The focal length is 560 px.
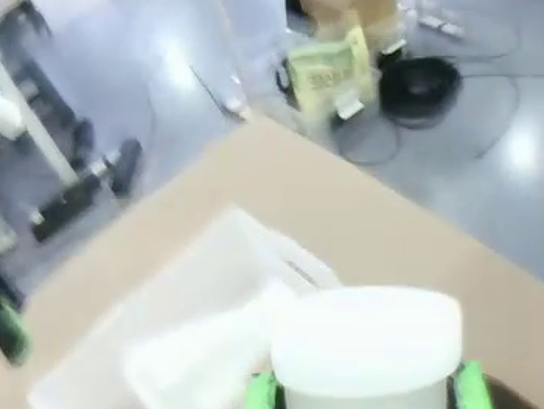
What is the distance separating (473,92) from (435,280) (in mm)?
1738

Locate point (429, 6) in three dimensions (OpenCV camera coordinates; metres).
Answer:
(0.728, -0.971, 2.537)

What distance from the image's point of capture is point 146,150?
241.3cm

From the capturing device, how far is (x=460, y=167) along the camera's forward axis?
184.2cm

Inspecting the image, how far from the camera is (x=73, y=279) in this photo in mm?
695

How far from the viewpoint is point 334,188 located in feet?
2.18

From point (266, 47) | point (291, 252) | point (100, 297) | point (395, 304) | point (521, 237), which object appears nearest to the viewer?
point (395, 304)

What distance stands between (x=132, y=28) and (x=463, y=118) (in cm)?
217.5

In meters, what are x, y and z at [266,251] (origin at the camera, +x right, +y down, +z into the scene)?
(-0.006, 0.047, 0.566)

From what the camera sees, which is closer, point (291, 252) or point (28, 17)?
point (291, 252)

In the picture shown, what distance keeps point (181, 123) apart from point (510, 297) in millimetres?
2110

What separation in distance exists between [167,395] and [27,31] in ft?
12.79

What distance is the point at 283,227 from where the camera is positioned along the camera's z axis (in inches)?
25.42

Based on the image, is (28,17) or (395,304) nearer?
(395,304)

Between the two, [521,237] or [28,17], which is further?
[28,17]

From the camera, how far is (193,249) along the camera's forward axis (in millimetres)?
559

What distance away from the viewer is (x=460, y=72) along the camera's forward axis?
219.0 centimetres

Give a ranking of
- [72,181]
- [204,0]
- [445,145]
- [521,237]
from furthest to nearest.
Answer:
1. [204,0]
2. [72,181]
3. [445,145]
4. [521,237]

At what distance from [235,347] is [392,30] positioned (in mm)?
1898

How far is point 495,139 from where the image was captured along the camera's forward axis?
1.89m

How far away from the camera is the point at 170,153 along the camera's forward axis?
7.715 feet

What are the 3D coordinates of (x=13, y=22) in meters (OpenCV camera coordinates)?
(-1.855, -1.310, 3.581)

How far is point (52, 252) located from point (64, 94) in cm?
115.7
